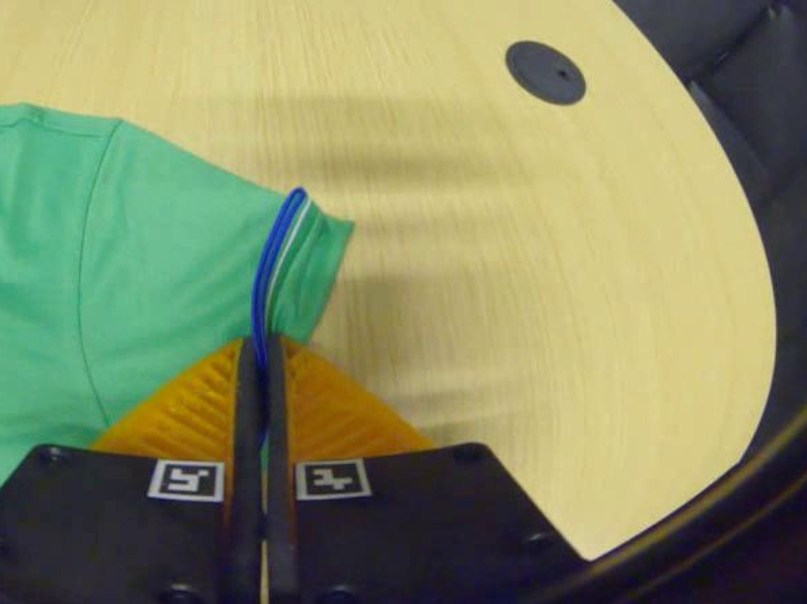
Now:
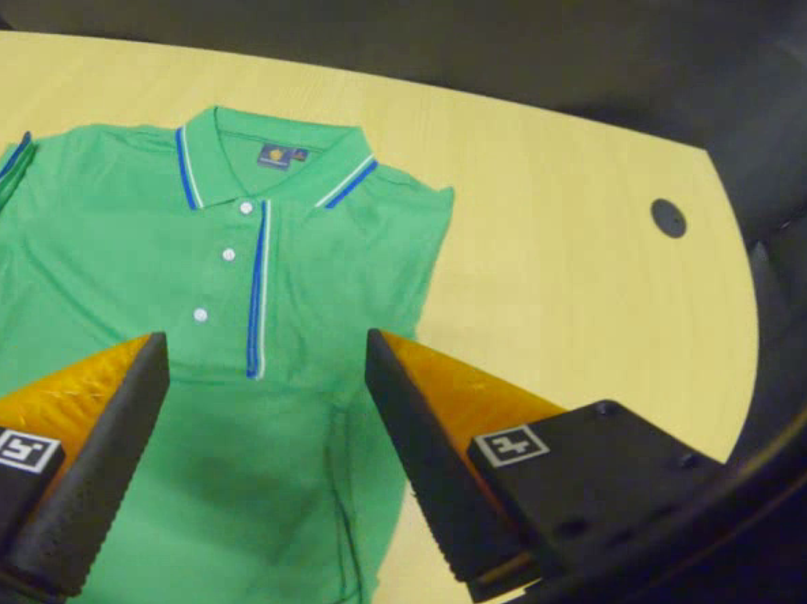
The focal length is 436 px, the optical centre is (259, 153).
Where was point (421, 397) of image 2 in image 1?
on the gripper
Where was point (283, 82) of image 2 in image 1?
out of view
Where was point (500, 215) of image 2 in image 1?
[167, 141]
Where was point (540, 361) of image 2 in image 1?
hidden
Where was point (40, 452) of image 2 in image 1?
on the gripper
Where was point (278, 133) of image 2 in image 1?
out of view
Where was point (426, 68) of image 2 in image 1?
out of view
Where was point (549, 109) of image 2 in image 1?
out of view
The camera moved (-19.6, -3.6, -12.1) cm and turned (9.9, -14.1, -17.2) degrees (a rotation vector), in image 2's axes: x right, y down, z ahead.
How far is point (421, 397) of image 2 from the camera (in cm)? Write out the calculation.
Match in image 1: it moves with the camera, so can't triangulate
Estimated depth ≈ 9.4 cm
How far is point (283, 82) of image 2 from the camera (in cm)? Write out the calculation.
Match in image 1: out of view, so can't triangulate
Estimated depth ≈ 47.8 cm
